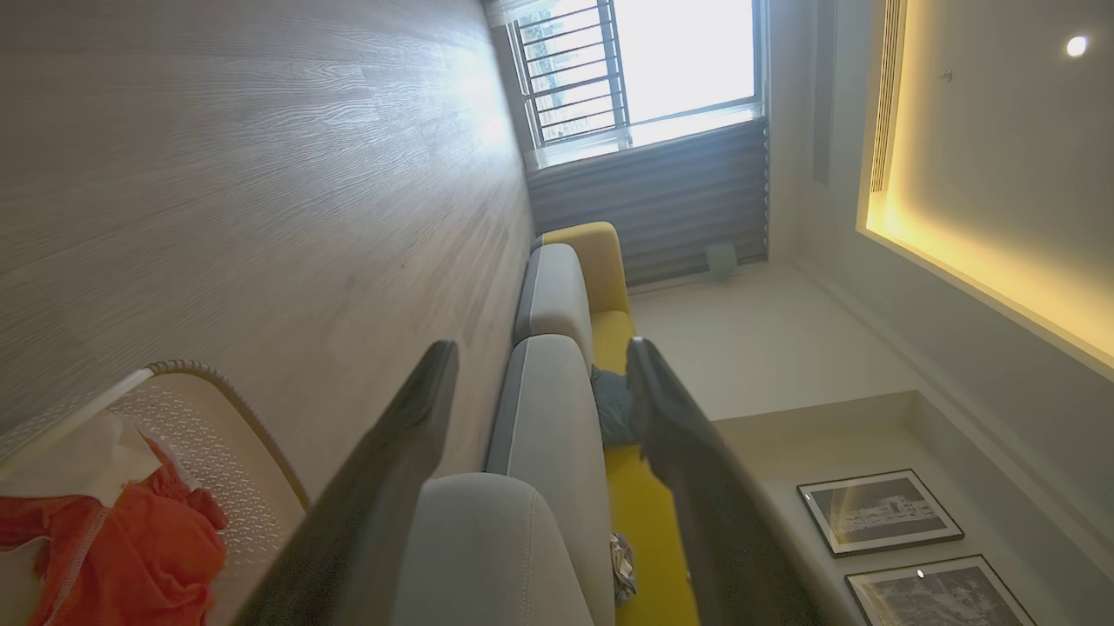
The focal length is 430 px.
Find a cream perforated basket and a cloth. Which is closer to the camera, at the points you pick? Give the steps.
Cream perforated basket: pixel (176, 396), depth ≈ 39.1 cm
Cloth: pixel (609, 383), depth ≈ 205.4 cm
Depths: 39.1 < 205.4
Closer: cream perforated basket
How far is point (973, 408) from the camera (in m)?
2.129
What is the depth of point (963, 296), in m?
2.197
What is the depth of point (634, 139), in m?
3.363
